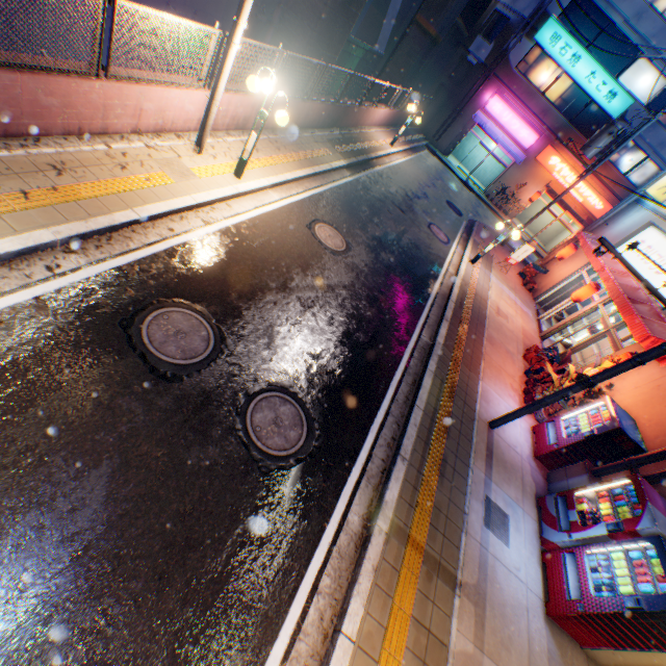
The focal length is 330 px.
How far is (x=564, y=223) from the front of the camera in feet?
88.0

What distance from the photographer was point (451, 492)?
6266mm

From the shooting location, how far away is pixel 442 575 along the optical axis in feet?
16.9

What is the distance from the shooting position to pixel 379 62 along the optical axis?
4656 cm

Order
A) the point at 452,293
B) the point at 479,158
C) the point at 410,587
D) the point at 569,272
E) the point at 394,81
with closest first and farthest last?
1. the point at 410,587
2. the point at 452,293
3. the point at 569,272
4. the point at 394,81
5. the point at 479,158

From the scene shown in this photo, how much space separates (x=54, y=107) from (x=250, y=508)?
22.7 feet

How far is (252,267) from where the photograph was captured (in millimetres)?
7027

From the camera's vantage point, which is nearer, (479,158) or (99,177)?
(99,177)

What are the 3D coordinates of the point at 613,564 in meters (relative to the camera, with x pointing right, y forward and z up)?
(4.80, 5.70, -3.96)

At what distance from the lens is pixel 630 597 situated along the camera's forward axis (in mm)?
5082

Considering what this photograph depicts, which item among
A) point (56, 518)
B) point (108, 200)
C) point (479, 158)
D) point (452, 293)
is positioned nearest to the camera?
point (56, 518)

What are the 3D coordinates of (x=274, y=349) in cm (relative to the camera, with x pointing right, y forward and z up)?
(-108, 611, -30)

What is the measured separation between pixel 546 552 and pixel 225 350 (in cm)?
732

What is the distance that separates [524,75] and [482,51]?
353 centimetres

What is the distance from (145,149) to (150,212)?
198 cm

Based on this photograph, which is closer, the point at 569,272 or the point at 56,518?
the point at 56,518

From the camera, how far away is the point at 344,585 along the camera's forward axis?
4.46 meters

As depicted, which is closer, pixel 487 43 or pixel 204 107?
pixel 204 107

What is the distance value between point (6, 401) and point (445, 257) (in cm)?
1414

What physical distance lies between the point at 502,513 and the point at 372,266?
692 cm

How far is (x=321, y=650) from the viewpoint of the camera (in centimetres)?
390

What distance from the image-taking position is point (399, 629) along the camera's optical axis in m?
4.34

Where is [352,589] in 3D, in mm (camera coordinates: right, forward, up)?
(251, 4340, -3343)
